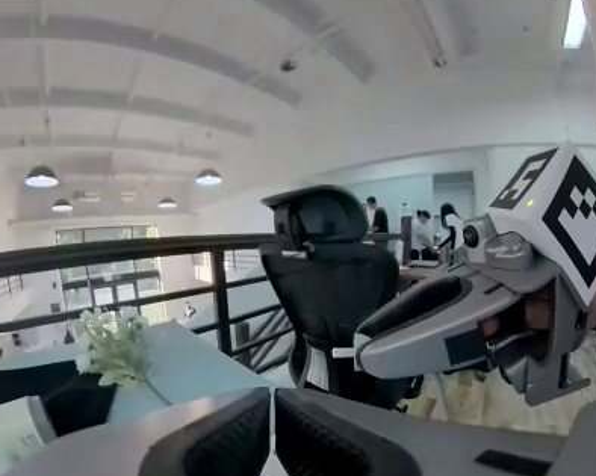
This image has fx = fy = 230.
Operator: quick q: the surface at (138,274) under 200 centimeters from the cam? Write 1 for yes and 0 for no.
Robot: 0
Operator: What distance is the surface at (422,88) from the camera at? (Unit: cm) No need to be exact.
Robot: 303 centimeters
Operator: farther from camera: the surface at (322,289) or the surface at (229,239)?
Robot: the surface at (229,239)
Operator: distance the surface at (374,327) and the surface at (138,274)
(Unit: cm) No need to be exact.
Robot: 728 centimeters
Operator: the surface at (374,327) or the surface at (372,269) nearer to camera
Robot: the surface at (374,327)
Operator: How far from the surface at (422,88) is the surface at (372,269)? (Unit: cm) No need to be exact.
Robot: 382 centimeters
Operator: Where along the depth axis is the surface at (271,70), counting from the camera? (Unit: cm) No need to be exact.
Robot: 342 centimeters
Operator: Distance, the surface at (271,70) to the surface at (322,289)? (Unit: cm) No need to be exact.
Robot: 405 centimeters
